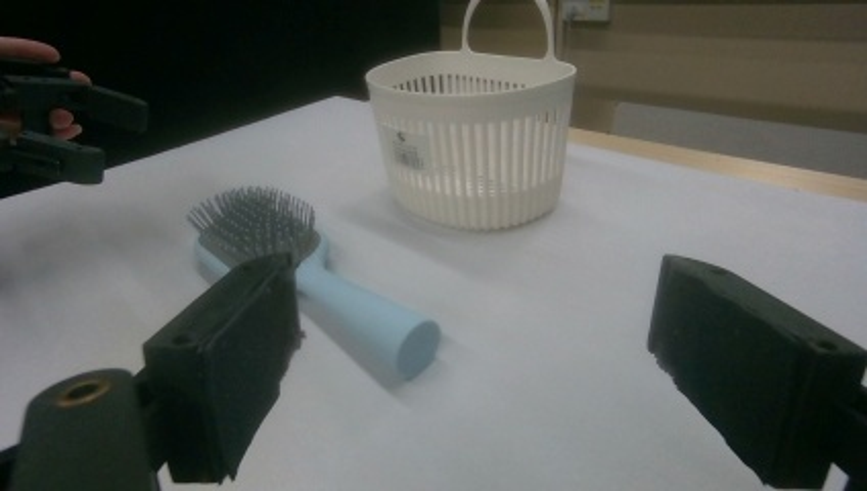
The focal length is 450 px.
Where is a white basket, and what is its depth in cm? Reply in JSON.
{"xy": [471, 107], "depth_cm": 27.6}
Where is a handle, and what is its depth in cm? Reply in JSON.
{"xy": [389, 334], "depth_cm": 21.5}
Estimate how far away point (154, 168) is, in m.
0.472
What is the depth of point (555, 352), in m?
0.228
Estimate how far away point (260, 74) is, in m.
0.713
